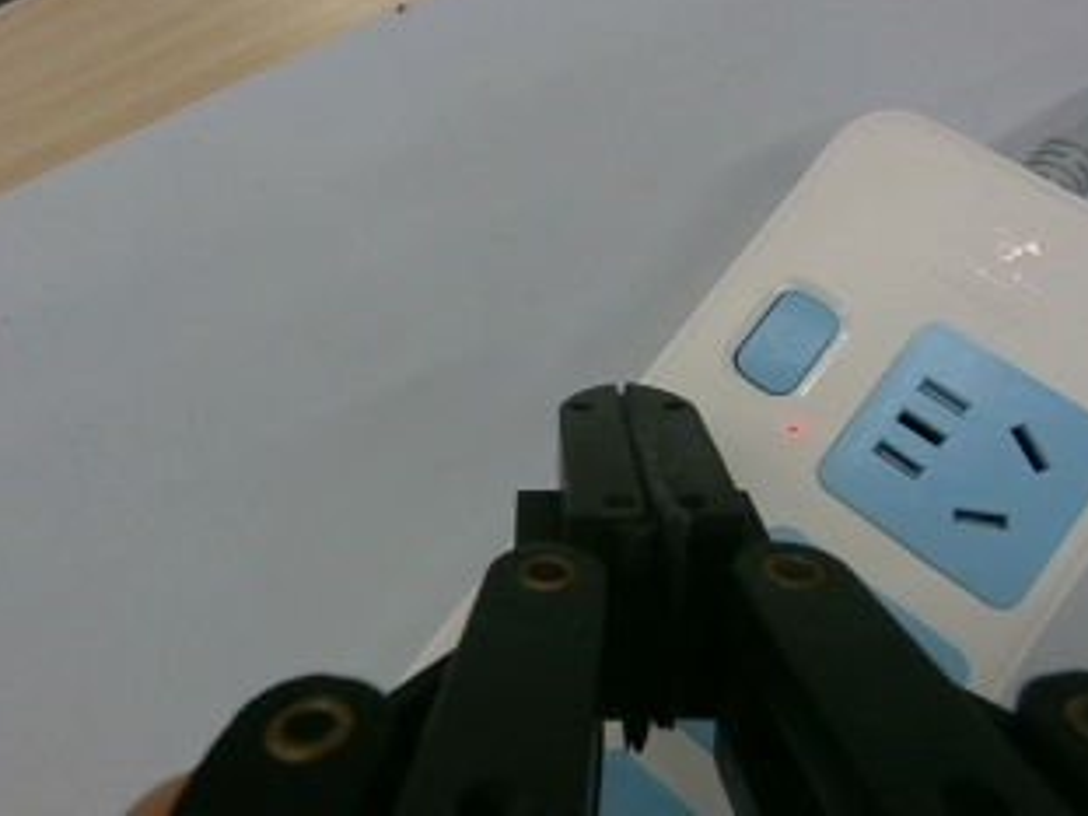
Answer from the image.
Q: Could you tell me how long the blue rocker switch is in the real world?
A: ~0.7 inches
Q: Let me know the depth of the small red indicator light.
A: ~4.8 inches
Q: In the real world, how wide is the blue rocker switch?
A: ~0.4 inches
